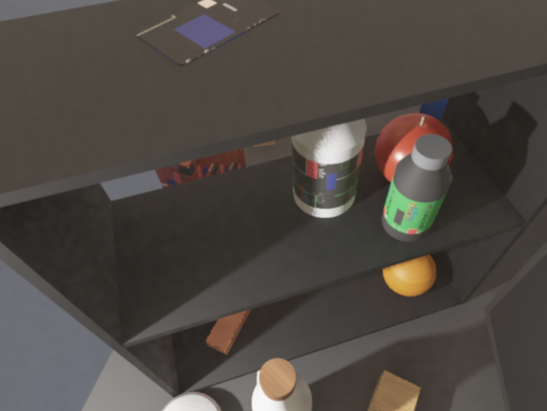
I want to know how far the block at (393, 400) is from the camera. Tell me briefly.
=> The block at (393, 400) sits 0.467 m from the camera.
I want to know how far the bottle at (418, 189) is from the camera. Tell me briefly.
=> The bottle at (418, 189) sits 0.343 m from the camera.
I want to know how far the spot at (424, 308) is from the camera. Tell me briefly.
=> The spot at (424, 308) sits 0.573 m from the camera.
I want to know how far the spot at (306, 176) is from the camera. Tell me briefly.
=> The spot at (306, 176) sits 0.386 m from the camera.
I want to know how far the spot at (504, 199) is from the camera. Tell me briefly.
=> The spot at (504, 199) sits 0.428 m from the camera.
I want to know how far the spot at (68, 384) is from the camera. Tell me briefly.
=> The spot at (68, 384) sits 1.391 m from the camera.
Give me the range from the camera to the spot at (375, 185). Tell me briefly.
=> The depth of the spot at (375, 185) is 0.451 m.
